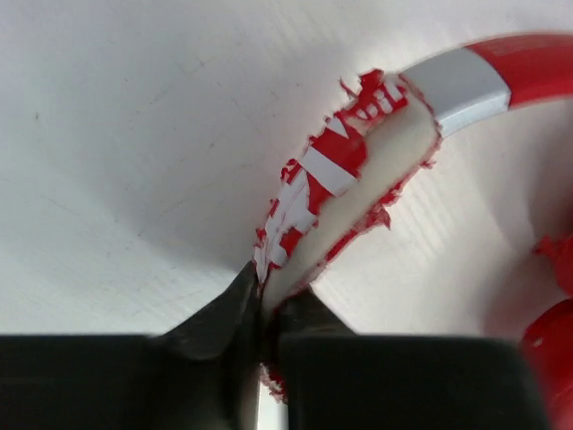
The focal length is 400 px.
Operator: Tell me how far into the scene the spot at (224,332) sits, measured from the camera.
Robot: 8.2cm
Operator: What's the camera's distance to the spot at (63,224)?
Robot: 13.4cm
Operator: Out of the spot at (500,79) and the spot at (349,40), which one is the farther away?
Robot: the spot at (349,40)
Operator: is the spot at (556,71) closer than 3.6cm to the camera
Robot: no
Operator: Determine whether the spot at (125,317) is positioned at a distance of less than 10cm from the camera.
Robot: no
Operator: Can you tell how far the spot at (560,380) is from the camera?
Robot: 13.3cm
